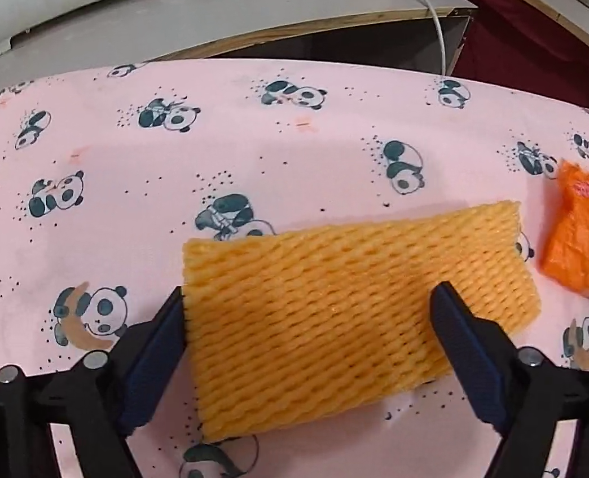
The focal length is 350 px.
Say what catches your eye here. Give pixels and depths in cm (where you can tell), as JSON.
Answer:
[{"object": "yellow-orange foam net sleeve", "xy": [355, 316]}, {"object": "pink panda-print tablecloth", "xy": [209, 141], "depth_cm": 16.3}]

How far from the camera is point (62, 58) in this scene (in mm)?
242

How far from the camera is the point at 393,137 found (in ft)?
0.562

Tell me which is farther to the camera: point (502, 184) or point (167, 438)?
point (502, 184)

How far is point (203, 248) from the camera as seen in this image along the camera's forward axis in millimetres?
122

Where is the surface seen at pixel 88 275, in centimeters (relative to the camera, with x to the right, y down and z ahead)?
(-8.5, 1.8, 12.5)

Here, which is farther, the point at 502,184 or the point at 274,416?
the point at 502,184

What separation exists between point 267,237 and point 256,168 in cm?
4.4

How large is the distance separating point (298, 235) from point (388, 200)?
0.166 ft

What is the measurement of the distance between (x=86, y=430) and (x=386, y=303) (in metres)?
0.102

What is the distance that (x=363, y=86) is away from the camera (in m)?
0.190

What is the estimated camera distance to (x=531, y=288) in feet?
0.404

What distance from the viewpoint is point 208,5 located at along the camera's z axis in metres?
0.295

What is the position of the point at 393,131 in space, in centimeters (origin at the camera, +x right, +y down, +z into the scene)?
(5.3, -5.7, 17.3)

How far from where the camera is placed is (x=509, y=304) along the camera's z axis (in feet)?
0.389

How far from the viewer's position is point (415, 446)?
0.101 metres

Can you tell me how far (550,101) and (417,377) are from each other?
0.244 metres

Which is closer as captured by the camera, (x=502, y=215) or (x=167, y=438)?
(x=167, y=438)
